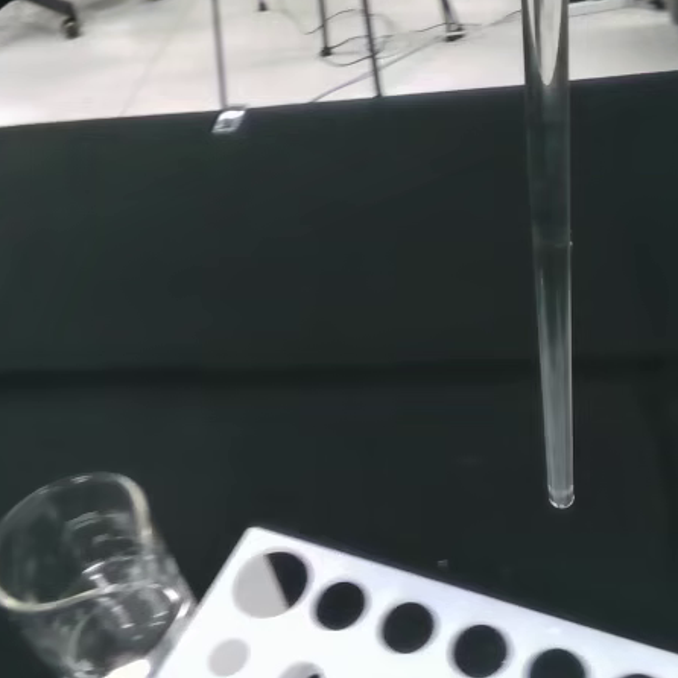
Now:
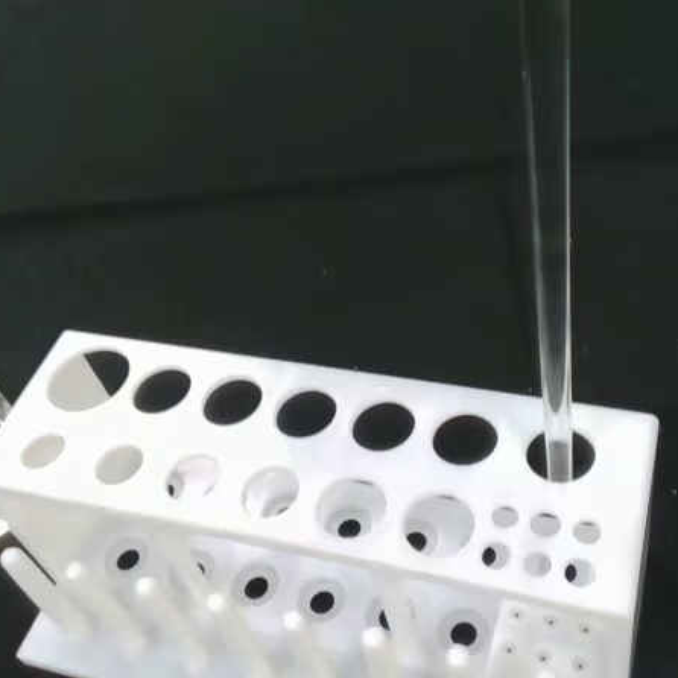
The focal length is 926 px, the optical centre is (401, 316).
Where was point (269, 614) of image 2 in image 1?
out of view
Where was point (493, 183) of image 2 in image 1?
[646, 379]
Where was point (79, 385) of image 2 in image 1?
[263, 587]
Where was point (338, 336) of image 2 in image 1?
[488, 530]
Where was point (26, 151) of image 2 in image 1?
[199, 301]
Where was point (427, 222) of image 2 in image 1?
[579, 415]
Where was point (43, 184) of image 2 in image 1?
[213, 337]
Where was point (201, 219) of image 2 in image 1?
[358, 388]
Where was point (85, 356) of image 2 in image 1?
[268, 556]
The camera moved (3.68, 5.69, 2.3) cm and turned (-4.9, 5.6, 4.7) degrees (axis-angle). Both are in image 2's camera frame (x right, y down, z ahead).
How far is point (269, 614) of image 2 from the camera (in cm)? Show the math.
Match in image 1: out of view, so can't triangulate
Depth ≈ 37.0 cm
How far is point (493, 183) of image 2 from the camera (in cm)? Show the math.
Match in image 1: (646, 379)
Lens distortion: small
With the camera's turn undone = (646, 379) rotated by (4.9, -5.6, -4.7) degrees = (552, 283)
Shift in y = 283 - 183 = 100 px
Pixels from centre = 283 - 316 = -33 px
Depth = (focal length * move down - pixels from centre * move ahead) / shift = (926 * 5.69 - (-33) * 2.3) / 100 = (5268.94 - (-75.9)) / 100 = 5344.84 / 100 = 53.4 cm
